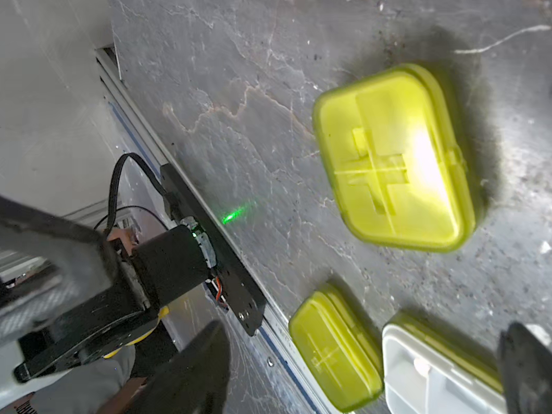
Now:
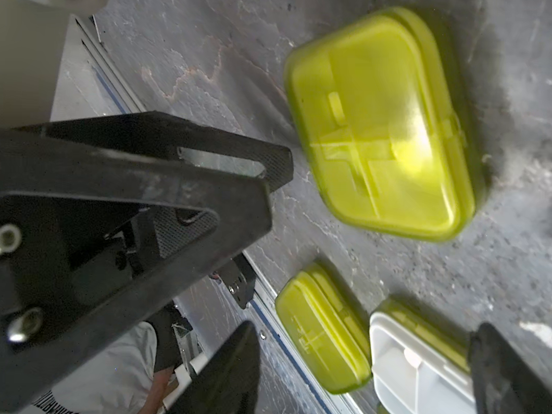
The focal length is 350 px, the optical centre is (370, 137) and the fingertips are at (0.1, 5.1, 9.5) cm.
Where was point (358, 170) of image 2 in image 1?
[377, 192]
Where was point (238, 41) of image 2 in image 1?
[265, 83]
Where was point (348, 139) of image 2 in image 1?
[368, 167]
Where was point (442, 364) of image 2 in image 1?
[451, 369]
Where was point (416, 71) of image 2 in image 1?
[427, 111]
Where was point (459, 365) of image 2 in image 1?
[466, 369]
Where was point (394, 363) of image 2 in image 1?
[405, 373]
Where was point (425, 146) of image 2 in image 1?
[434, 171]
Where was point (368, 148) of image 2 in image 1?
[387, 173]
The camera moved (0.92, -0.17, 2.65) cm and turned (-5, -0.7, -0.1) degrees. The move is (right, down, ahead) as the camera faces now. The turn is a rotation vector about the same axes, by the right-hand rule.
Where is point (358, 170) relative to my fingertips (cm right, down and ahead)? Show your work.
Same point in image 1: (377, 192)
Lens distortion: small
With the camera's turn undone = (377, 192) rotated by (5, 0.7, 0.1) degrees = (381, 161)
Parallax in x = 381 - 358 = 23 px
Pixels from centre = 381 - 370 = 11 px
Depth = (focal length * move right - pixels from centre * move ahead) / parallax = (350 * 0.92 - 11 * 2.65) / 23 = (322 - 29.15) / 23 = 292.85 / 23 = 12.7 cm
Right of the camera = (x - centre x) * depth / focal length = (358 - 370) * 12.7 / 350 = -0.4 cm
Down from the camera = (y - centre y) * depth / focal length = (170 - 137) * 12.7 / 350 = 1.2 cm
Offset = (right, down, depth) - fingertips = (-0.4, 1.2, 12.7) - (0.1, 5.1, 9.5) = (-0.5, -3.9, 3.2) cm
Between the fingers? no
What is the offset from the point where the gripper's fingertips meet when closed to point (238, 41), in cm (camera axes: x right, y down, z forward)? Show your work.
Same point in image 1: (265, 83)
Lens distortion: small
With the camera's turn undone = (265, 83) rotated by (5, 0.7, 0.1) degrees = (268, 51)
Parallax in x = 268 - 238 = 30 px
Pixels from centre = 268 - 370 = -102 px
Depth = (focal length * move right - pixels from centre * move ahead) / parallax = (350 * 0.92 - (-102) * 2.65) / 30 = (322 - (-270.3)) / 30 = 592.3 / 30 = 19.7 cm
Right of the camera ~ -7.4 cm
Down from the camera ~ -5.0 cm
Offset = (right, down, depth) - fingertips = (-7.4, -5.0, 19.7) - (0.1, 5.1, 9.5) = (-7.5, -10.1, 10.2) cm
Between the fingers? no
